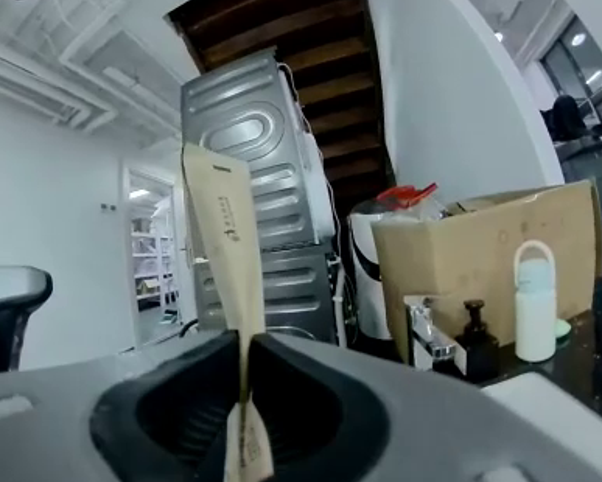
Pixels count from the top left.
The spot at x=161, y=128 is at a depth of 2.13 meters.
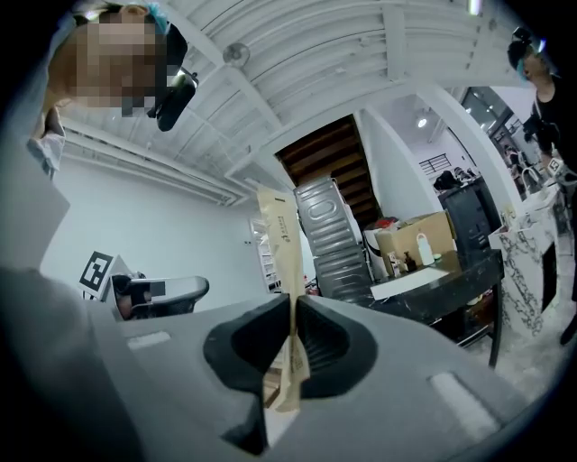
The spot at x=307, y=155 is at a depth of 2.08 meters.
